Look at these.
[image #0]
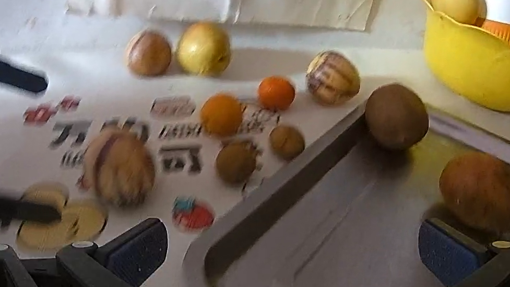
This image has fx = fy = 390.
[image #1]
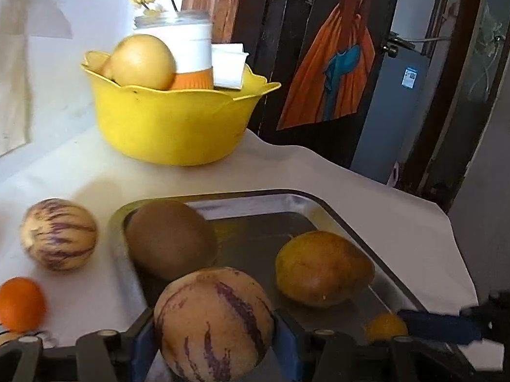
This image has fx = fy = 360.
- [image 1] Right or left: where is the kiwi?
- Left
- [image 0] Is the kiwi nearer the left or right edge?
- Right
